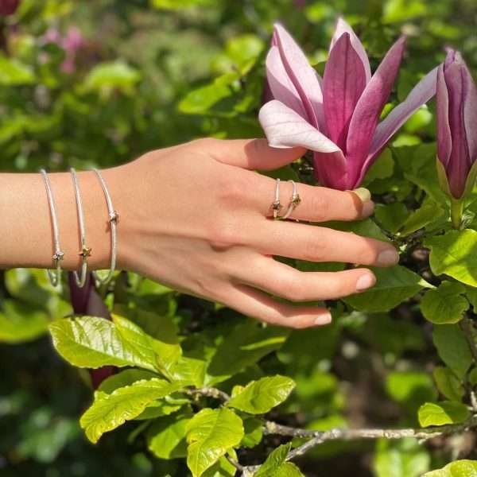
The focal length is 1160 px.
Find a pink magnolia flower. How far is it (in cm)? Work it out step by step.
Position in the image: (336, 104)
Endpoints: (268, 83), (403, 122)
Span in pixels = √((403 − 268)² + (122 − 83)²) = 141 px
True span ≈ 7.8 cm
Distance = focal length × true span / span in pixels = 1160 × 7.8 / 141 = 64.2 cm
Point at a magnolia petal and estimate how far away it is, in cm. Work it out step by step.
Position in the image: (372, 110)
Endpoints: (348, 172), (402, 36)
Span in pixels = √((402 − 348)² + (172 − 36)²) = 146 px
True span ≈ 8.0 cm
Distance = focal length × true span / span in pixels = 1160 × 8.0 / 146 = 63.6 cm
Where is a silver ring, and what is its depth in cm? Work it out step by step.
Position in the image: (292, 201)
Endpoints: (287, 218), (296, 184)
Span in pixels = √((296 − 287)² + (218 − 184)²) = 35 px
True span ≈ 1.9 cm
Distance = focal length × true span / span in pixels = 1160 × 1.9 / 35 = 63.0 cm
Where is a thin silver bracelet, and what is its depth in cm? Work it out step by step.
Position in the image: (114, 231)
Endpoints: (96, 168), (110, 280)
Span in pixels = √((110 − 96)² + (280 − 168)²) = 113 px
True span ≈ 6.4 cm
Distance = focal length × true span / span in pixels = 1160 × 6.4 / 113 = 65.7 cm
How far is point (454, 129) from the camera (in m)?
0.634
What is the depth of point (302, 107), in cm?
66.4
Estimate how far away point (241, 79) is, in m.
0.857
